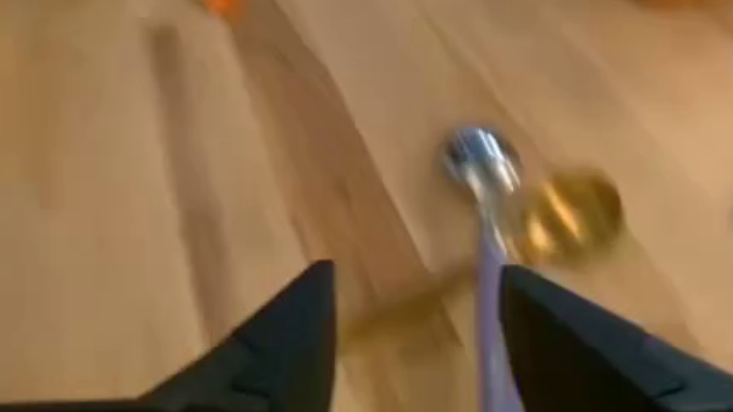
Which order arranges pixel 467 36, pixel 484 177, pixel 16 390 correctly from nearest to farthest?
pixel 16 390 → pixel 484 177 → pixel 467 36

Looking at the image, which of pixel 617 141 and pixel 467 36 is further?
pixel 467 36

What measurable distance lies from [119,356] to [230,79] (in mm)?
147

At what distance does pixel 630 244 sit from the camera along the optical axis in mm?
229

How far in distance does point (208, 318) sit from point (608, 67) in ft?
0.771

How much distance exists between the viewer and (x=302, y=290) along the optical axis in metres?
0.088

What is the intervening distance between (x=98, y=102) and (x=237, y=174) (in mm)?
89

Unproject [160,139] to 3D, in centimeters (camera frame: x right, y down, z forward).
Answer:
(-9.7, -3.1, 26.3)

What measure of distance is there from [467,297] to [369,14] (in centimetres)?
18.2

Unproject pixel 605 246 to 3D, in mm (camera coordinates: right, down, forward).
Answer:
(98, 16, 226)

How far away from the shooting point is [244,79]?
0.940 feet

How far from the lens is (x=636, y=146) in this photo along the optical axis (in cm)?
25.9

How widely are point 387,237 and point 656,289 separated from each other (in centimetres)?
10.9

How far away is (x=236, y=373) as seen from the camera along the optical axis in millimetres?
63

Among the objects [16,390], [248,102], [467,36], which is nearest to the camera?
[16,390]

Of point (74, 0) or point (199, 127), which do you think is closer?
point (199, 127)

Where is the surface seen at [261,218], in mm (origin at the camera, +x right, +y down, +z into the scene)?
(-44, 5, 237)

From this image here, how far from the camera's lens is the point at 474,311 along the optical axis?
0.212 meters

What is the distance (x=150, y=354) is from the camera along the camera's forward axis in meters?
0.204

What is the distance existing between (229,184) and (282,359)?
0.191 meters

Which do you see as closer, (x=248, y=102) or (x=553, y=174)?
(x=553, y=174)

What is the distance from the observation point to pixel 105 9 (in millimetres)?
322

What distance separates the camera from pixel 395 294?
8.53 inches
